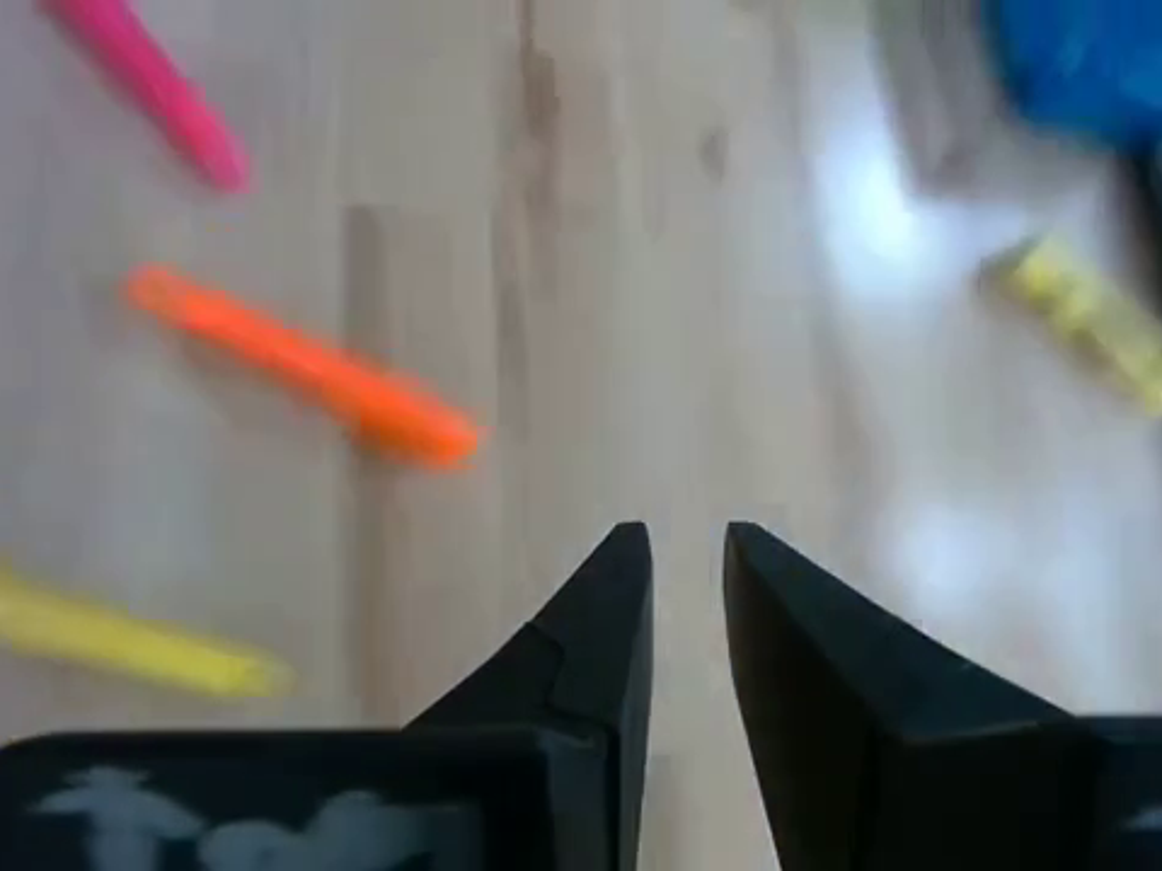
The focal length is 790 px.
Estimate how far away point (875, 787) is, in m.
0.06
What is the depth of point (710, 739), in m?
0.23
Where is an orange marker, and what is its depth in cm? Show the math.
Location: (306, 364)
Endpoints: (136, 266), (468, 456)
Span in pixels = √((468 − 136)² + (456 − 266)²) = 383 px
True span ≈ 8.9 cm
Distance from the camera = focal length × true span / span in pixels = 790 × 8.9 / 383 = 18.4 cm
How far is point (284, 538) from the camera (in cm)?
18.6
